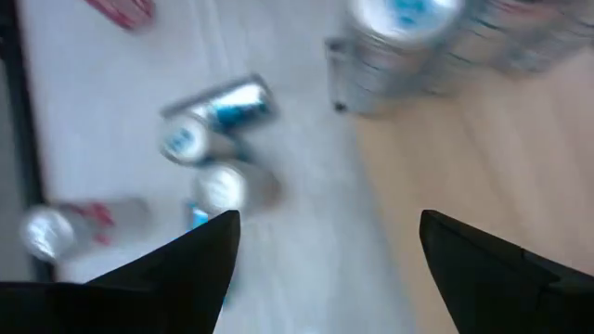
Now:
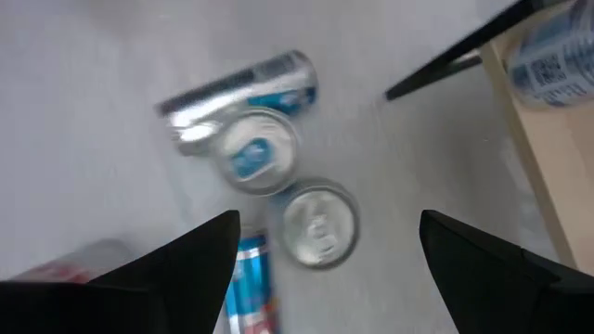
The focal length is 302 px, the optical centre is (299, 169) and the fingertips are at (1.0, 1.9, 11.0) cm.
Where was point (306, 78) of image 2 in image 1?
[257, 96]
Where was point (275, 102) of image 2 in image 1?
[231, 112]
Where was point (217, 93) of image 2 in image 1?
[194, 104]
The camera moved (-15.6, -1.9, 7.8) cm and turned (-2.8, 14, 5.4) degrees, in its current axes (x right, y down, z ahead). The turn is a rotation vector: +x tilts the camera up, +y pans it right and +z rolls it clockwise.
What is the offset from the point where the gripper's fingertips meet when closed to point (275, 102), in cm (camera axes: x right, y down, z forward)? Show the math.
Match in image 1: (231, 112)
Lens distortion: small
With the camera's turn undone = (231, 112) rotated by (2.8, -14, -5.4) degrees = (139, 101)
Disparity in x = 139 - 275 = -136 px
Pixels from centre = 139 - 299 = -160 px
Depth = (focal length × move right - pixels from centre × move ahead) / disparity = (302 × (-15.6) - (-160) × 7.8) / (-136) = (-4711.2 - (-1248)) / (-136) = -3463.2 / (-136) = 25.5 cm
Right of the camera = (x - centre x) × depth / focal length = (275 - 299) × 25.5 / 302 = -2.0 cm
Down from the camera = (y - centre y) × depth / focal length = (102 - 169) × 25.5 / 302 = -5.7 cm
From the fingertips = (right, down, depth) - fingertips = (-2.0, -5.7, 25.5) - (1.0, 1.9, 11.0) = (-3.0, -7.6, 14.5) cm
Would the fingertips close on that exact spot? no
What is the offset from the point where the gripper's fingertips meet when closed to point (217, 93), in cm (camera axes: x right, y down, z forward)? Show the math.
Match in image 1: (194, 104)
Lens distortion: small
With the camera's turn undone = (194, 104) rotated by (2.8, -14, -5.4) degrees = (92, 94)
Disparity in x = 92 - 217 = -125 px
Pixels from centre = 92 - 299 = -207 px
Depth = (focal length × move right - pixels from centre × move ahead) / disparity = (302 × (-15.6) - (-207) × 7.8) / (-125) = (-4711.2 - (-1614.6)) / (-125) = -3096.6 / (-125) = 24.8 cm
Right of the camera = (x - centre x) × depth / focal length = (217 - 299) × 24.8 / 302 = -6.7 cm
Down from the camera = (y - centre y) × depth / focal length = (93 - 169) × 24.8 / 302 = -6.2 cm
From the fingertips = (right, down, depth) - fingertips = (-6.7, -6.2, 24.8) - (1.0, 1.9, 11.0) = (-7.7, -8.1, 13.8) cm
Would the fingertips close on that exact spot? no
